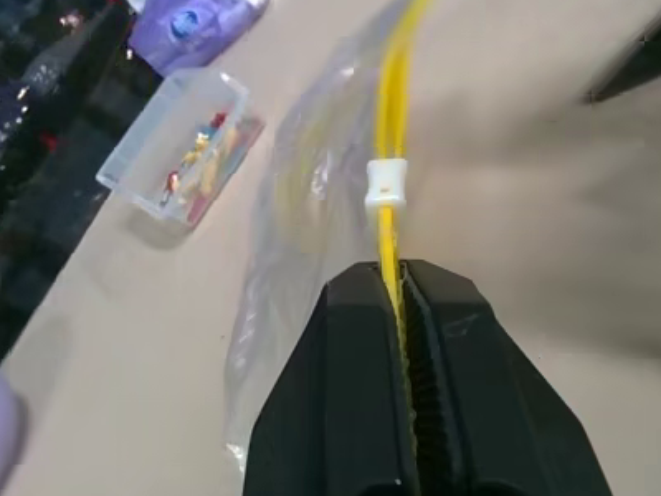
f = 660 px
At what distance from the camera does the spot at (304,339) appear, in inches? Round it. Around 3 inches.
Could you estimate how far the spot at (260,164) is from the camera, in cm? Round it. Around 38 centimetres.
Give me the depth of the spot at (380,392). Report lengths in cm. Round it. Around 7 centimetres.
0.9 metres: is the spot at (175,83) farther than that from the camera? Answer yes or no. No.
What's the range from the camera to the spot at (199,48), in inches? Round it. Around 21 inches.
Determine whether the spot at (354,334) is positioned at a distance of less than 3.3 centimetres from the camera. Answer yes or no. No.
